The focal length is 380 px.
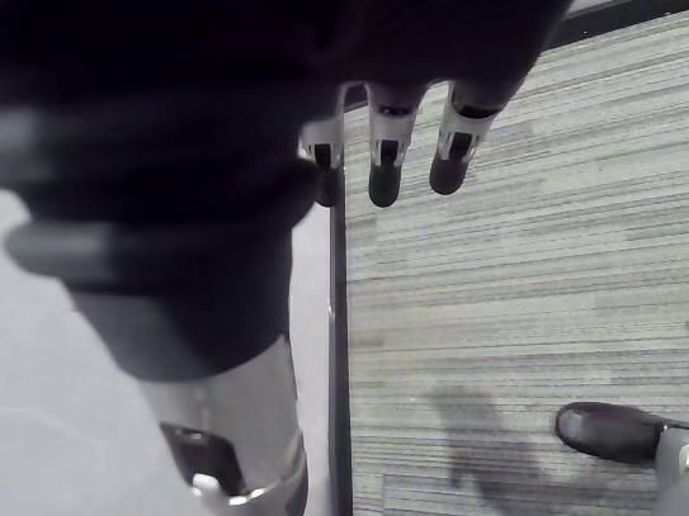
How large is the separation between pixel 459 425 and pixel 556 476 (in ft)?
0.47

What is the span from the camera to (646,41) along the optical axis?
68.1 cm

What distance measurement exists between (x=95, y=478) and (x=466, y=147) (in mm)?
320

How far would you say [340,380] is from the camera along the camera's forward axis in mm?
643

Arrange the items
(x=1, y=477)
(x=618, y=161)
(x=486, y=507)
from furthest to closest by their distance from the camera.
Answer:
(x=618, y=161), (x=486, y=507), (x=1, y=477)

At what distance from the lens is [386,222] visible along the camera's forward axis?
30.84 inches

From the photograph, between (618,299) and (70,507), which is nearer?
(70,507)

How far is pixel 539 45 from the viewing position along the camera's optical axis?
69 mm

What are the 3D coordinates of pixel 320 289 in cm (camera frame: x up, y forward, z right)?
(-5.2, 61.8, -4.0)

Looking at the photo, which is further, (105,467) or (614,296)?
(614,296)

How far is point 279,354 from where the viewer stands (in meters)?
0.08

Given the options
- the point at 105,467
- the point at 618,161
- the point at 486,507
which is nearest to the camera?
the point at 105,467

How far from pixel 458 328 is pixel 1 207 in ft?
1.94

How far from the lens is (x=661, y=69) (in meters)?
0.65

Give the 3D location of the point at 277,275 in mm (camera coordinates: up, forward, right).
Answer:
(-3, 70, -12)

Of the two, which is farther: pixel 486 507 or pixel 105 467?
pixel 486 507

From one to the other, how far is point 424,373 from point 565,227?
1.085ft

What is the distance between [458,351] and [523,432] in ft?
0.49

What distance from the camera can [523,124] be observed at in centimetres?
72.6

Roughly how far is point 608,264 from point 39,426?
0.69 metres

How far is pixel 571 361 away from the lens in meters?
0.56

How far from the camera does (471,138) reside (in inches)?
5.58

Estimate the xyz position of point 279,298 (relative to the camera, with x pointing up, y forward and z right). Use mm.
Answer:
(-8, 73, -13)
